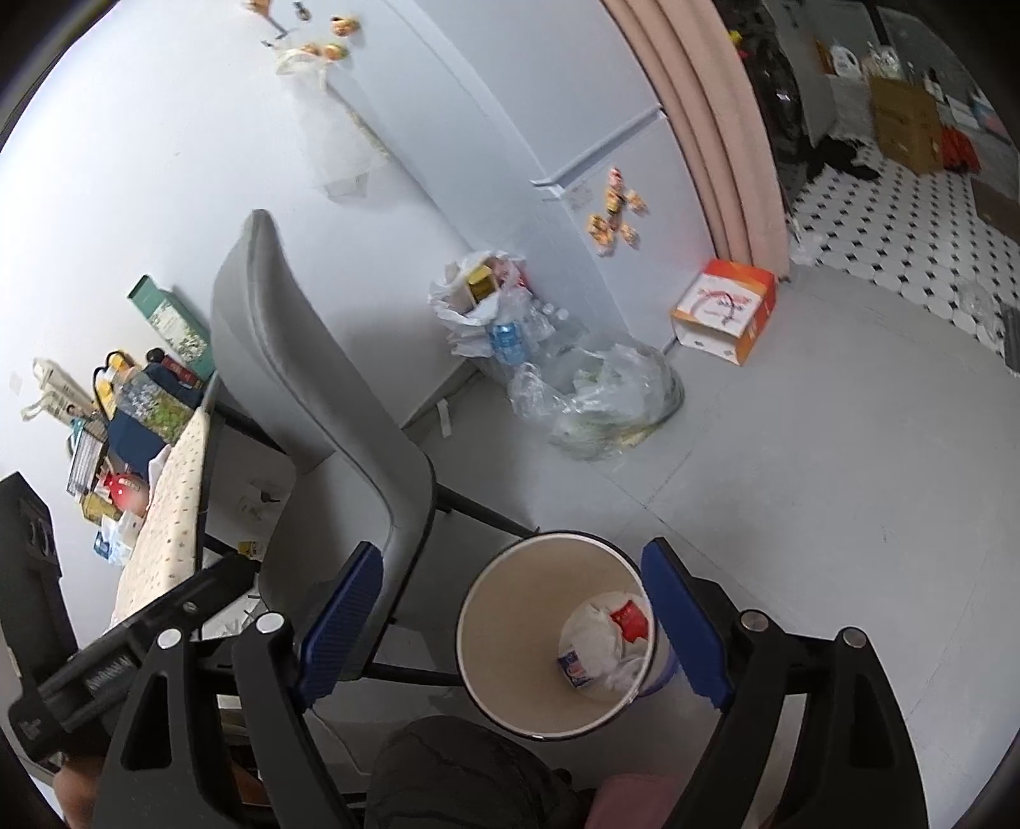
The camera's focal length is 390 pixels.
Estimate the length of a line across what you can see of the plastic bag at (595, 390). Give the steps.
Real span ≈ 28.1 cm
Edge pixels: (572, 345), (624, 448)
Span in pixels = √((624 - 572)² + (448 - 345)²) = 115 px
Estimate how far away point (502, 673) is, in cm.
45.4
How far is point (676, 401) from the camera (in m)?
0.86
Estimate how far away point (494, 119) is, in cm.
52.3
